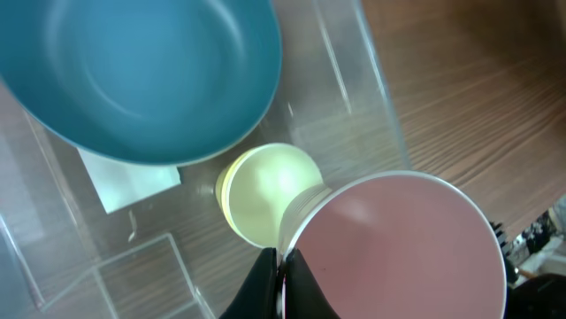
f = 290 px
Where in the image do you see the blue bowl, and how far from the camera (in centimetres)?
(133, 81), 24.9 cm

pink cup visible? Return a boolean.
true

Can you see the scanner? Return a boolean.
false

